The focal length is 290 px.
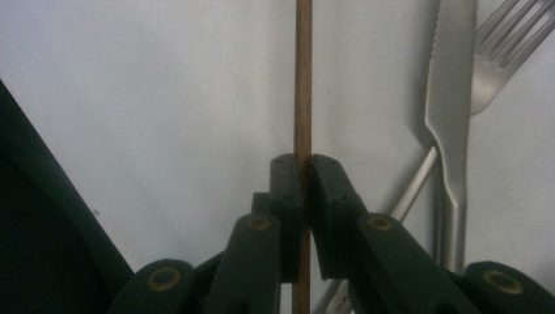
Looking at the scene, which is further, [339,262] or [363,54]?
[363,54]

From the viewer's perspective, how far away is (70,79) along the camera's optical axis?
0.14m

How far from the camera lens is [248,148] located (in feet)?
0.43

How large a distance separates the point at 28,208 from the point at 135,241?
0.06 m

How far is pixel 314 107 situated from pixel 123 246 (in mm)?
113

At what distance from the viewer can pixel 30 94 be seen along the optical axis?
0.453 feet

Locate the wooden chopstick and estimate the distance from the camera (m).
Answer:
(301, 79), 0.090 m

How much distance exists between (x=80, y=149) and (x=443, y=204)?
170mm

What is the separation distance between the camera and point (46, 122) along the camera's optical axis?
0.14 m

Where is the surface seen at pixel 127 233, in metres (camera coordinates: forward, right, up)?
(0.137, -0.072, -0.037)

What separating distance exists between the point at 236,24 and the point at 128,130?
71mm

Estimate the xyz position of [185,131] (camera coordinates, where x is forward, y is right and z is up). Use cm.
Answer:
(13.4, -4.3, 1.2)

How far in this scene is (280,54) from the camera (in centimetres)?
13.0

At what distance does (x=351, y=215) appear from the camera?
0.07 metres

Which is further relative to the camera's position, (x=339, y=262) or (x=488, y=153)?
(x=488, y=153)

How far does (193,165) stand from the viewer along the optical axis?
13.4 centimetres

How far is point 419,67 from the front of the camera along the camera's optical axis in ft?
0.42
